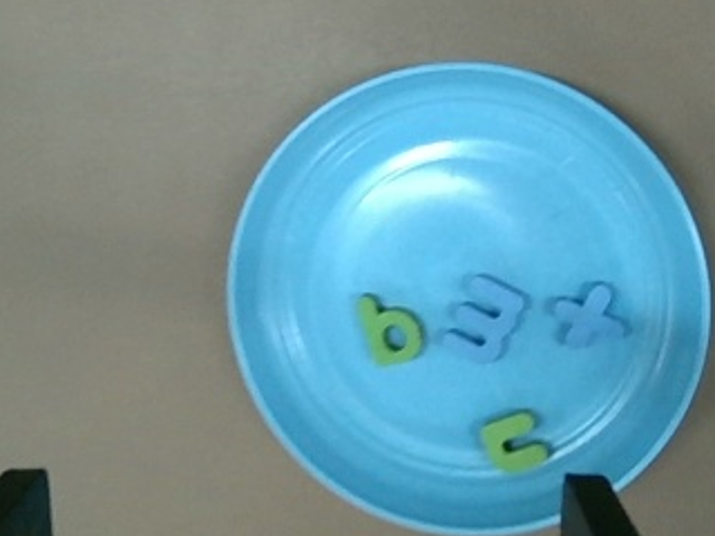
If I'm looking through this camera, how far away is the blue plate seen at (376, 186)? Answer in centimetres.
Approx. 38 centimetres.
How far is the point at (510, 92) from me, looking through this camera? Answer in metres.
Approx. 0.35 metres.
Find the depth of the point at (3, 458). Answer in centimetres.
Approx. 46 centimetres.
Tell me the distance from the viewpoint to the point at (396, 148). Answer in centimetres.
Approx. 37 centimetres.
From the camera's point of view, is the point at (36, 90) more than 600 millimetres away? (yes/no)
No.
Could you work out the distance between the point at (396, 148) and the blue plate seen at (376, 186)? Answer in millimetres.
Approx. 19 millimetres.
